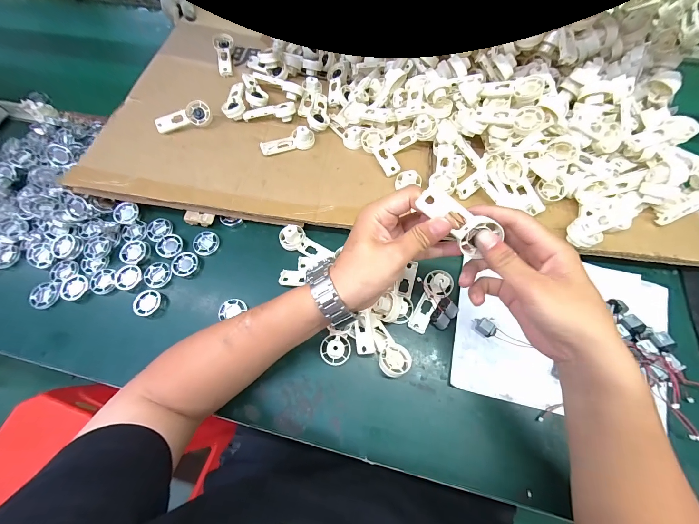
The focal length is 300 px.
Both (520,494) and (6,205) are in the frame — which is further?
(6,205)

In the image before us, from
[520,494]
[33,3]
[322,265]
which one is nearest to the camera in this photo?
[322,265]

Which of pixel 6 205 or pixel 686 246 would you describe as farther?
pixel 6 205

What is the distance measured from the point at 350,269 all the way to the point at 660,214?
0.47 meters

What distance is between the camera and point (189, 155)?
50.6cm

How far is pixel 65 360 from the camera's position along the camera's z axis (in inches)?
16.54

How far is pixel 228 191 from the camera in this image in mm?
471

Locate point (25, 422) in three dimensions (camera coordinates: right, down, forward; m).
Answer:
(-0.664, 0.328, 0.605)

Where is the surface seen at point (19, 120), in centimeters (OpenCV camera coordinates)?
(-68.2, -29.3, 61.0)

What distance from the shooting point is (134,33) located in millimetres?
824

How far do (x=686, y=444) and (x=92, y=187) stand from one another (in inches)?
34.93

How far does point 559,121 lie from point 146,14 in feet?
3.45

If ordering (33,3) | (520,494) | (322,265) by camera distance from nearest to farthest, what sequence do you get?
(322,265), (520,494), (33,3)

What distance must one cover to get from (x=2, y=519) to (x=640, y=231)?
2.306 ft

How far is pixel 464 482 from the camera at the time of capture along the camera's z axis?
34.0 centimetres

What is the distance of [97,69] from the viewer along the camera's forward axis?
1045mm

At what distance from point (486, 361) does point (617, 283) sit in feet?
0.74

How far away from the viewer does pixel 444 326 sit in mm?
396

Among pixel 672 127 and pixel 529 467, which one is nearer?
pixel 529 467

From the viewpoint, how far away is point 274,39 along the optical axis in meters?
0.61

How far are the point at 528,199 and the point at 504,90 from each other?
0.19 metres

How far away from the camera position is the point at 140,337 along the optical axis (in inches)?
16.76

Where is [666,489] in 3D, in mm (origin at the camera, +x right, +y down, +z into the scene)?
(244, 175, 228)
